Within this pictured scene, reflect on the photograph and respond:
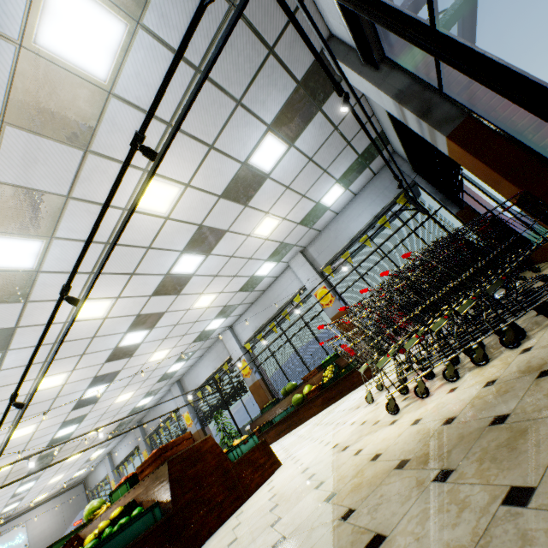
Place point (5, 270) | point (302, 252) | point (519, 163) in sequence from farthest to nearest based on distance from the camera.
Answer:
1. point (302, 252)
2. point (5, 270)
3. point (519, 163)

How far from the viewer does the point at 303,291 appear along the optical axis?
1108 centimetres

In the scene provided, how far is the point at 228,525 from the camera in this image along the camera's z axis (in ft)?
10.3

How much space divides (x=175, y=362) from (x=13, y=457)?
271 inches

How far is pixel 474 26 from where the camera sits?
476 cm

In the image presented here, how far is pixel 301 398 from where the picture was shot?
29.4 feet

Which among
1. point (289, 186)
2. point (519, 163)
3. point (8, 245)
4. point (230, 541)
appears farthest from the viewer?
point (289, 186)

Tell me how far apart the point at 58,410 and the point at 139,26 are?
1208cm

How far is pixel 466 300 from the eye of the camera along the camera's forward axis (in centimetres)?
246

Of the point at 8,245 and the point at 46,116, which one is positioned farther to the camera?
the point at 8,245

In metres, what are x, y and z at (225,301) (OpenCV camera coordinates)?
(-1.88, 1.08, 10.66)

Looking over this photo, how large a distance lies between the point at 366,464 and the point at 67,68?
5.09m

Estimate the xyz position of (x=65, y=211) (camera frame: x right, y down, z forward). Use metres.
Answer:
(-3.43, -1.02, 4.50)

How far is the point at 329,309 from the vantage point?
32.9 ft

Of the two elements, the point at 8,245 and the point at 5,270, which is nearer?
the point at 8,245

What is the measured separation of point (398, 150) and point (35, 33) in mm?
8366

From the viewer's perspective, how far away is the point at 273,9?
392cm

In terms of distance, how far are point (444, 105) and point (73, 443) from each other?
62.4 ft

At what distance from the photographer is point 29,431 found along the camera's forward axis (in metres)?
9.98

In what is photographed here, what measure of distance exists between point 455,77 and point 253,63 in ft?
9.59

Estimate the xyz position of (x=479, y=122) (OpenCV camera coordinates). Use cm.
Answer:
(262, -193, 349)

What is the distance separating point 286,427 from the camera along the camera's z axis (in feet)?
29.2

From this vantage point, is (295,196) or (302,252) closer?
(295,196)
